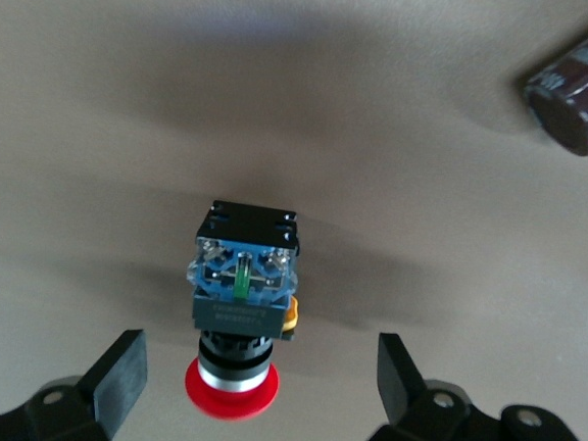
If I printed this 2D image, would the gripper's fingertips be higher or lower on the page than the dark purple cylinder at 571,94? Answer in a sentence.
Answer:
In the 2D image, the gripper's fingertips appear lower than the dark purple cylinder at 571,94.
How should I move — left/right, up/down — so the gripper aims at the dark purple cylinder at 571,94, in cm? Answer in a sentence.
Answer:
I'd say 9.1 centimeters to the right and 9.5 centimeters up.
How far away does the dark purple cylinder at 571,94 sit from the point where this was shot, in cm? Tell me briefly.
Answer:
11.2 centimeters.
